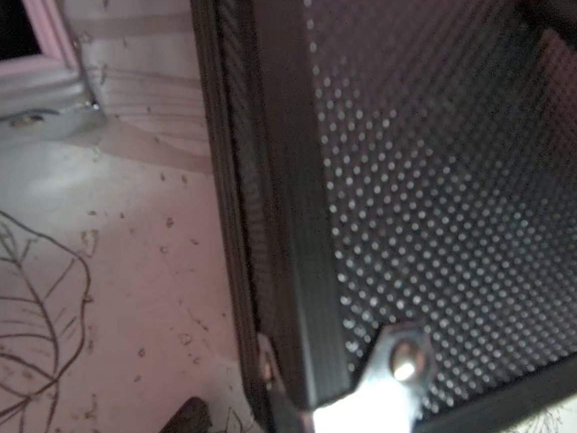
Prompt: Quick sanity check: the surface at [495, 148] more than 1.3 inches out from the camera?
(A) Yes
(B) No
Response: A

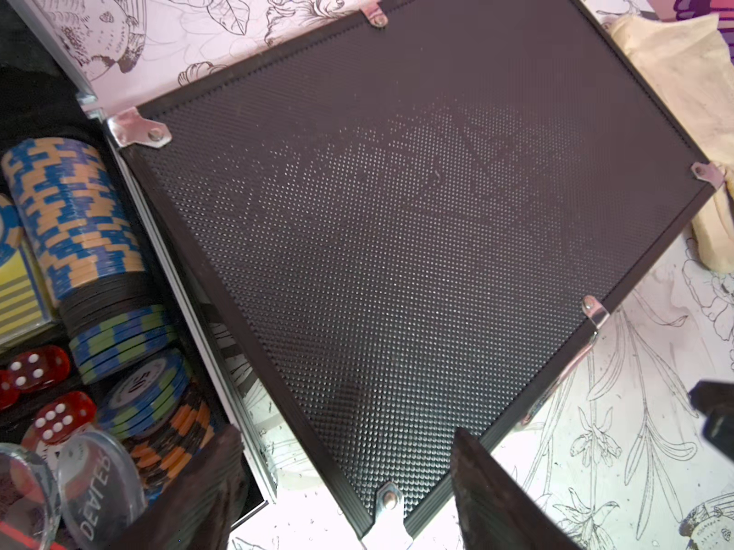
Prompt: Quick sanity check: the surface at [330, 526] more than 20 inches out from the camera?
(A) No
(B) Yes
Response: A

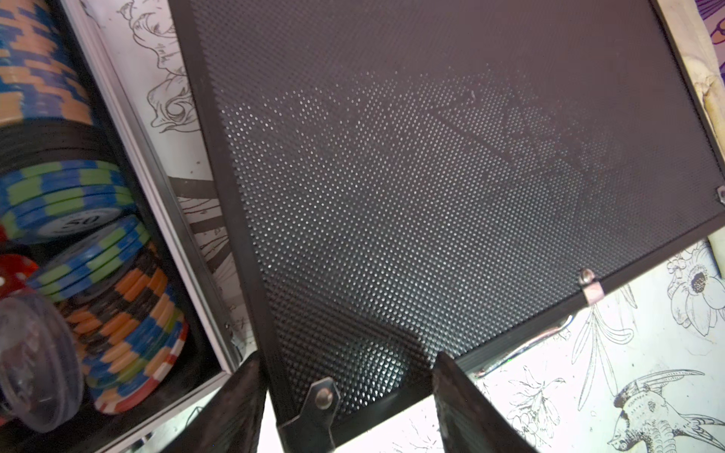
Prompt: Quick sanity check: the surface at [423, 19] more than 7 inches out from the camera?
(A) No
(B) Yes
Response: A

